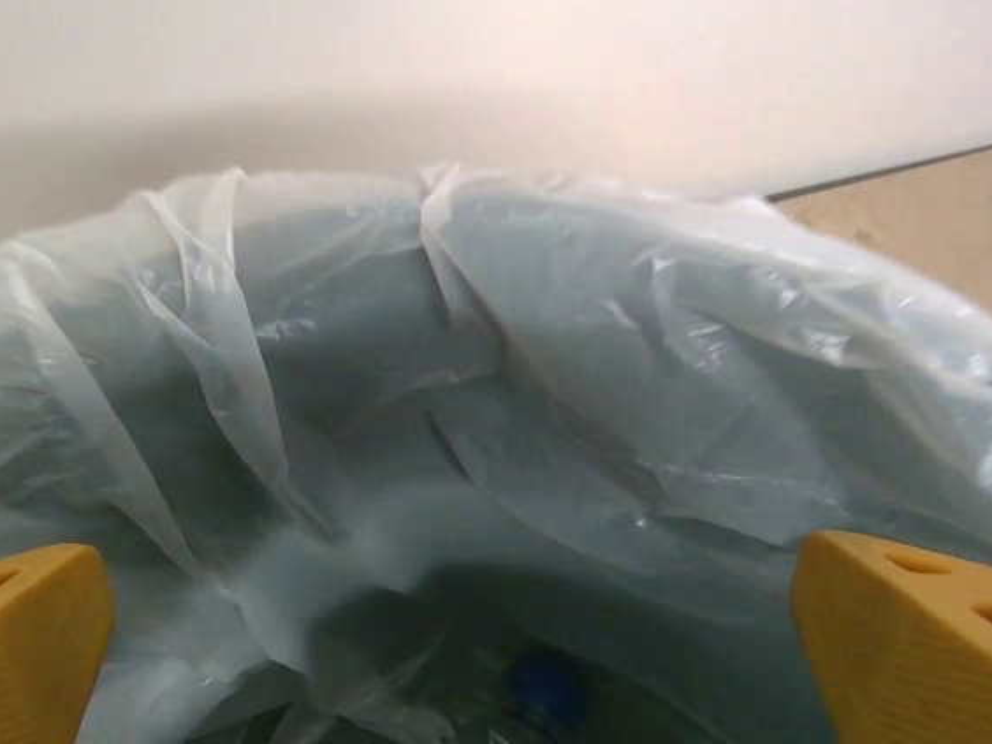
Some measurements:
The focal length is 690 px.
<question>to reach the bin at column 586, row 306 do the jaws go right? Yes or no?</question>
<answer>yes</answer>
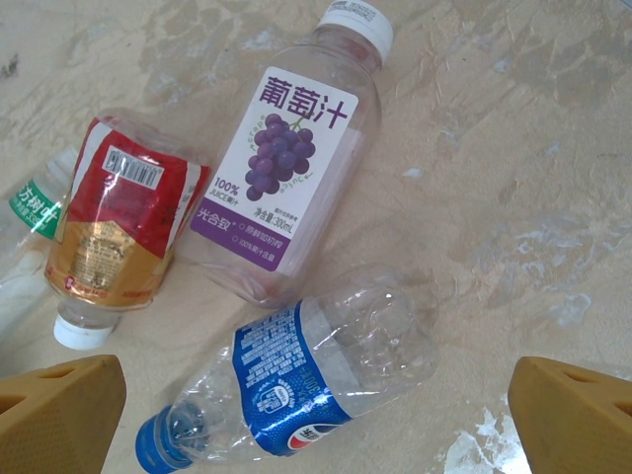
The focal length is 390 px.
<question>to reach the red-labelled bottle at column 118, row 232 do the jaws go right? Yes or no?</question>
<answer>no</answer>
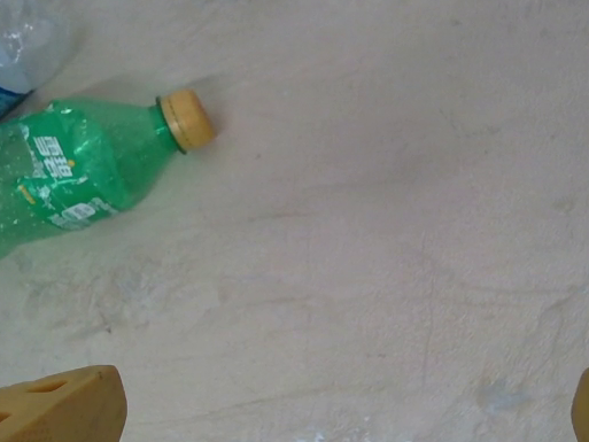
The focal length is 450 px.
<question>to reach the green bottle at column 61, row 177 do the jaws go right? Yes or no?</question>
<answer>no</answer>
